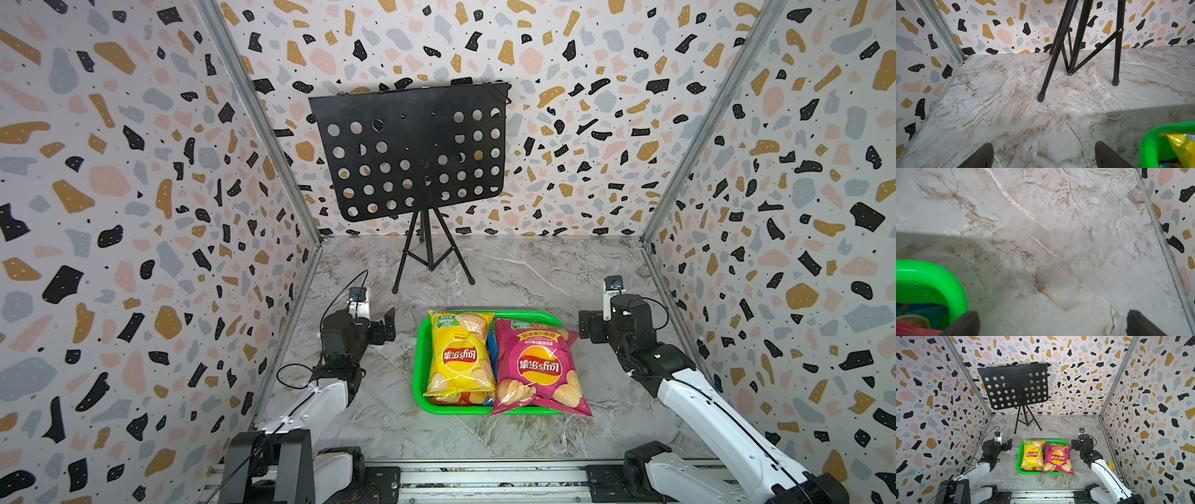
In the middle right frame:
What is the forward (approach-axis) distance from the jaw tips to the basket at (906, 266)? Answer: Still 2.8 inches.
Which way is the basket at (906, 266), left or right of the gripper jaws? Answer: Left!
